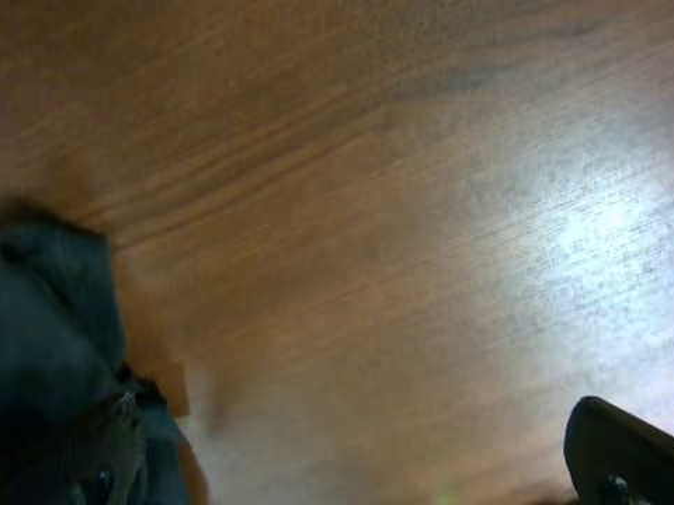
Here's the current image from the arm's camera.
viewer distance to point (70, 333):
24.3 cm
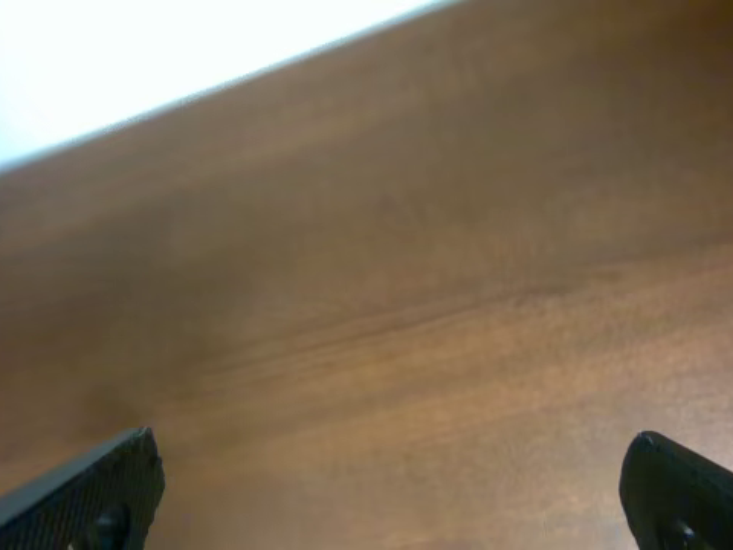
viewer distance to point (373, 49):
65.3 cm
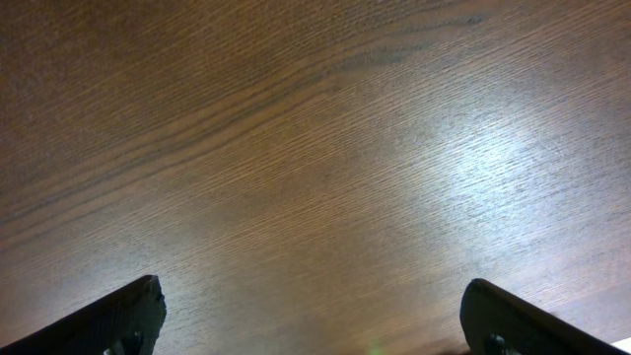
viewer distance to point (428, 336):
32.3 cm
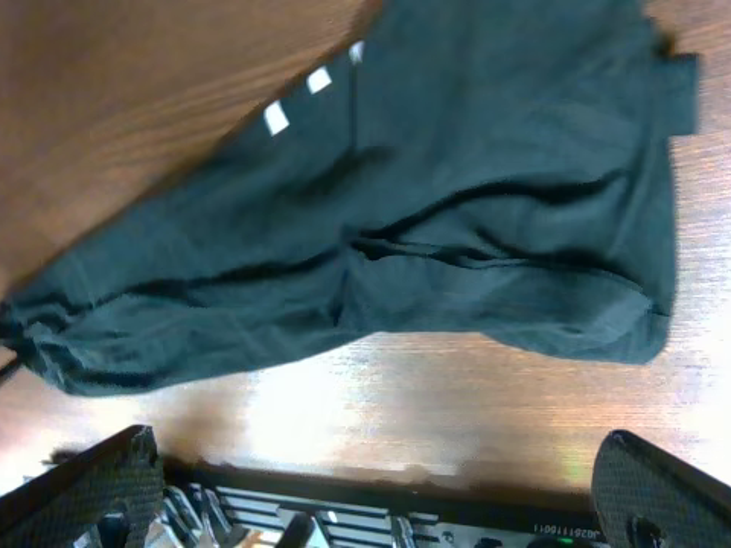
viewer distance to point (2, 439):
76.0 cm
